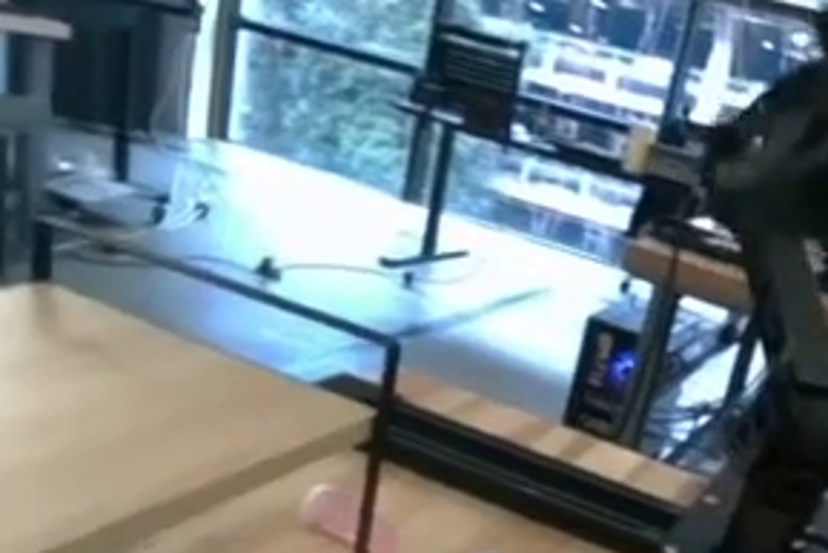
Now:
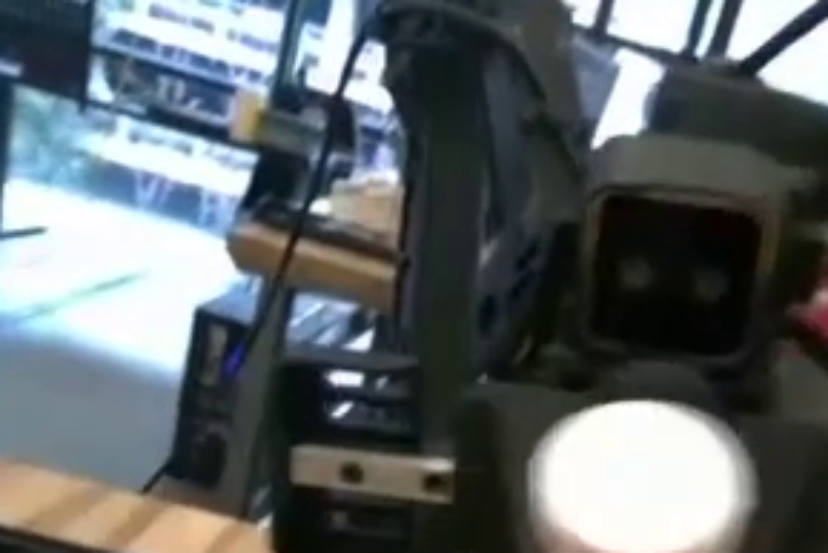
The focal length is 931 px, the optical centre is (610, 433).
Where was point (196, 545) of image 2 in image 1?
[621, 468]
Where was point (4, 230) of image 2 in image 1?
[438, 253]
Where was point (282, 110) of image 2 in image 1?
[667, 143]
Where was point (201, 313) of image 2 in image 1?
[592, 321]
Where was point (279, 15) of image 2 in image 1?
[668, 60]
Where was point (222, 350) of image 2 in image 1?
[608, 354]
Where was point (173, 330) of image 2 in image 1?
[568, 338]
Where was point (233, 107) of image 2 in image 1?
[622, 143]
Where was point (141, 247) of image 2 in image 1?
[542, 267]
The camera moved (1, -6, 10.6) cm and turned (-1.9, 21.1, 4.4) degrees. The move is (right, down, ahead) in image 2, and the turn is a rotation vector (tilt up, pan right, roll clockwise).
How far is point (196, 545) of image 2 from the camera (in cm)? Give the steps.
In image 1: (621, 468)
Lens distortion: small
Corrected for the turn = (621, 468) rotated by (1.9, -21.1, -4.4) degrees = (265, 451)
Shift in y = 451 - 545 = -94 px
Pixels from centre = 451 - 433 = 18 px
Depth = (focal length * move down - pixels from centre * move ahead) / shift = (931 * (-6) - 18 * 10.6) / (-94) = (-5586 - 190.8) / (-94) = -5776.8 / (-94) = 61.5 cm
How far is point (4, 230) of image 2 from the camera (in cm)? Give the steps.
In image 1: (438, 253)
Lens distortion: too large to triangulate
Depth by eye ≈ 399.0 cm
